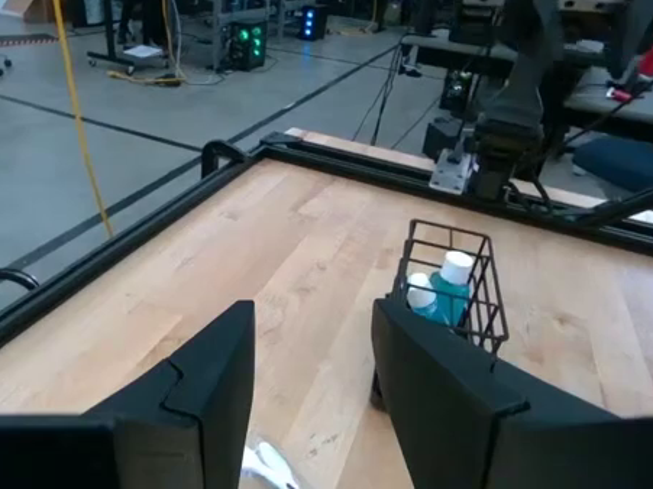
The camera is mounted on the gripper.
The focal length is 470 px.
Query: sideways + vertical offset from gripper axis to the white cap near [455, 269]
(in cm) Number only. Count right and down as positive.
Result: [14.7, 10.8]
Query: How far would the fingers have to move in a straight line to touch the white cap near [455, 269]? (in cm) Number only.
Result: 32.0
